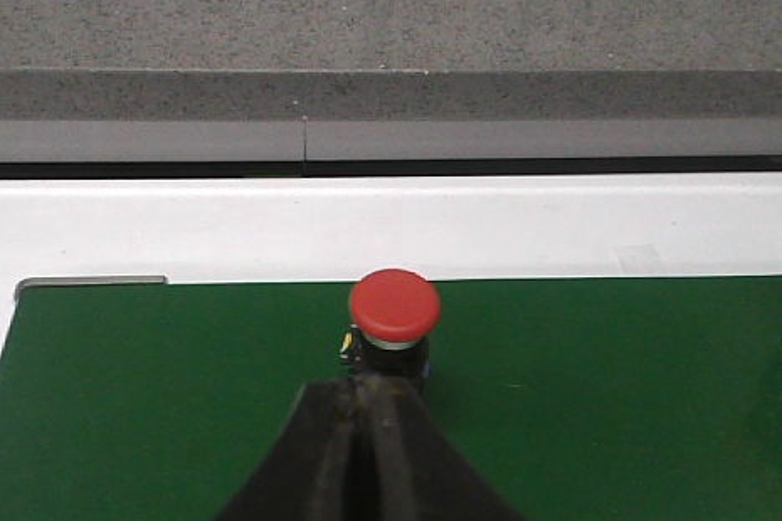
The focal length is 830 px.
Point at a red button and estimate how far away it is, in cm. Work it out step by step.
Pixel: (394, 305)
Opposite edges: (350, 305), (439, 305)
Size in pixels = 439 - 350 = 89 px
Actual size ~ 3.9 cm
Distance from the camera = focal length * actual size / size in pixels = 830 * 3.9 / 89 = 36.4 cm
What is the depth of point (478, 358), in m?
0.417
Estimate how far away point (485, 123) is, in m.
0.587
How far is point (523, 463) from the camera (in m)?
0.376
